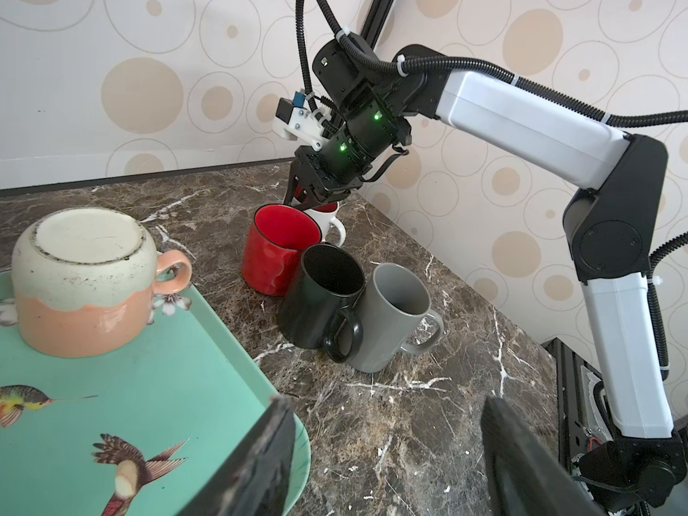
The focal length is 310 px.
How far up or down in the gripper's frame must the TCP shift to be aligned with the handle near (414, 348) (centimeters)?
The up/down move of the end effector in its own frame that lines it up with the handle near (414, 348) is 22.6 centimeters down.
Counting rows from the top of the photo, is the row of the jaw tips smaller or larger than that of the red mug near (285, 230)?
The row number is larger for the jaw tips.
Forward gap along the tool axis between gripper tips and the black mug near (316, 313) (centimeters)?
Still 22.0 centimeters.
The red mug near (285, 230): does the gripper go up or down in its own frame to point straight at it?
For pointing at the red mug near (285, 230), the required vertical shift in the tool frame is down.
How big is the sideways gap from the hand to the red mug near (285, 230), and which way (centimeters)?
Close to 14.1 centimeters left.
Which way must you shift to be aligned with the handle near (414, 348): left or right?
Should be right.
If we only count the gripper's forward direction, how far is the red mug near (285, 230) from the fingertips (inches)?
Still 13.4 inches.
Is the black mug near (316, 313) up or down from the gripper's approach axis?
In the gripper frame, the vertical direction toward the black mug near (316, 313) is down.
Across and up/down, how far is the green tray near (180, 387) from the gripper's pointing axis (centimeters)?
The gripper should go 19.0 centimeters left and 15.7 centimeters down.
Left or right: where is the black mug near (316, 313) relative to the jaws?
Pretty sure it's left.
